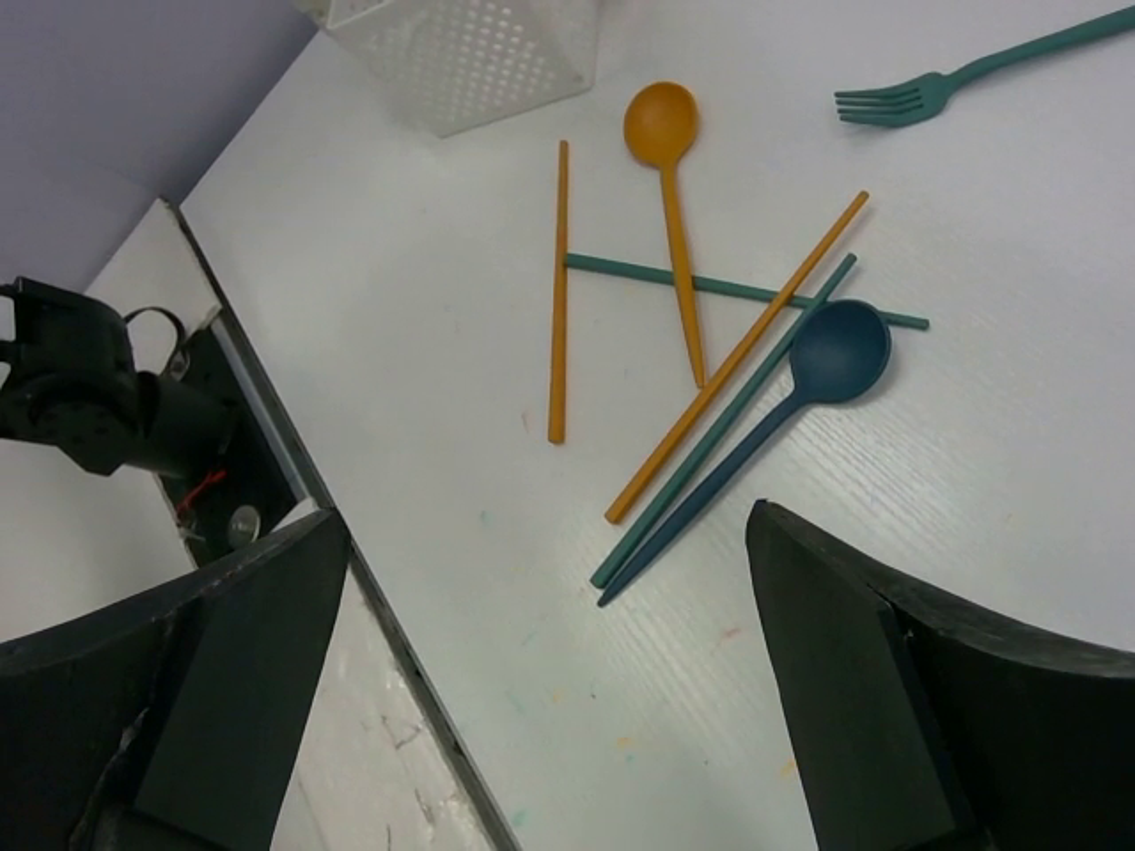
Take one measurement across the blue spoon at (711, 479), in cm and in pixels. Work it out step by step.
Actual size ≈ 16.4 cm
Edge pixels: (608, 583), (878, 314)
Size in the image = √((878 − 608)² + (583 − 314)²) = 381 px
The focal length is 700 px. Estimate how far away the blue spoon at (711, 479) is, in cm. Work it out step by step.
Distance = focal length × actual size / size in the image = 700 × 16.4 / 381 = 30.1 cm
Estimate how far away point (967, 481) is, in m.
0.265
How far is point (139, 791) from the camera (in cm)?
7.8
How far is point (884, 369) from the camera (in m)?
0.281
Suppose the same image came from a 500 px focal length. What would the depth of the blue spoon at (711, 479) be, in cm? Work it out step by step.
Distance = focal length × actual size / size in the image = 500 × 16.4 / 381 = 21.5 cm
